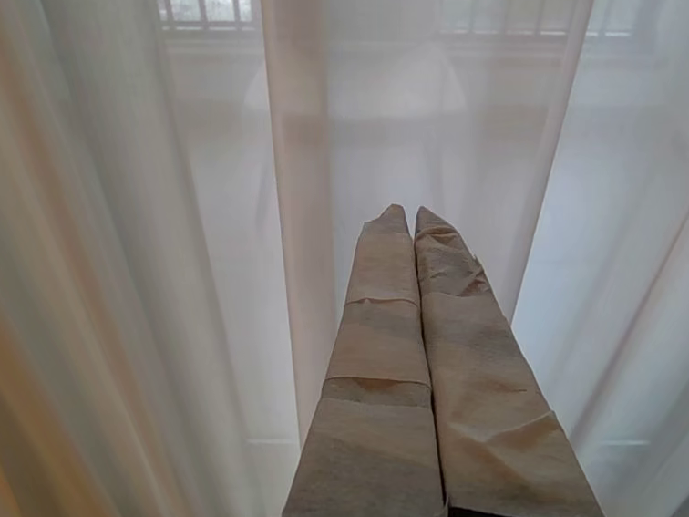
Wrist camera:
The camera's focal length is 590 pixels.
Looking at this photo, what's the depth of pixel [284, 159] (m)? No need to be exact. 0.58 m
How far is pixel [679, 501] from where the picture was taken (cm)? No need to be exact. 98 cm
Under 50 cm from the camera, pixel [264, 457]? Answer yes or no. No
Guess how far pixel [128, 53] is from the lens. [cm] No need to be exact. 52 cm
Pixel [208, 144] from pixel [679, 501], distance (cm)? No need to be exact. 96 cm
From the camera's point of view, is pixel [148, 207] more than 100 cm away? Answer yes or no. No
